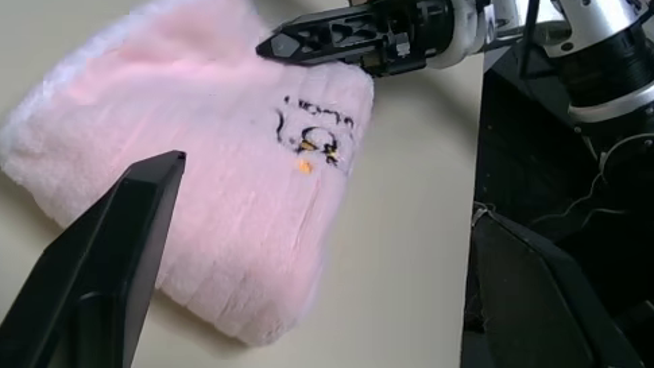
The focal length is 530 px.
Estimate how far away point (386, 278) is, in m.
0.29
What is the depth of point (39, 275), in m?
0.08
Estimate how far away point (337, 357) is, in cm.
24.7
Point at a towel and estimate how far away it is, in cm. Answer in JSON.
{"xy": [174, 78], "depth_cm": 25.2}
